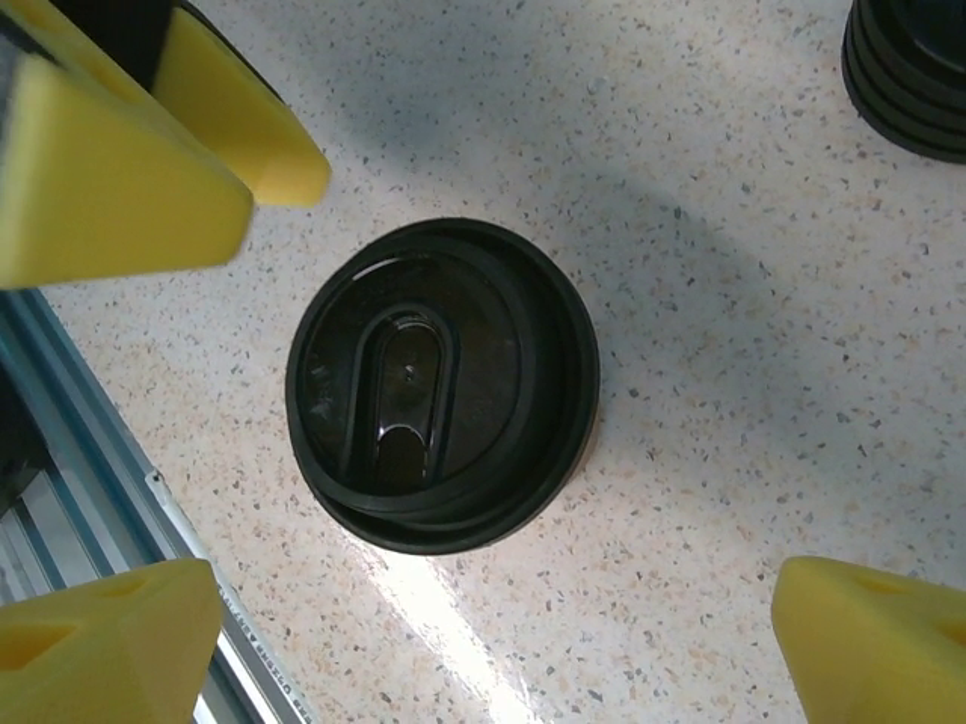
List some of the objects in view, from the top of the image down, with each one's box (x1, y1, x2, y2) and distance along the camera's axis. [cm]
- black plastic lid stack: [842, 0, 966, 163], 16.9 cm
- black plastic lid stack: [287, 219, 599, 554], 13.9 cm

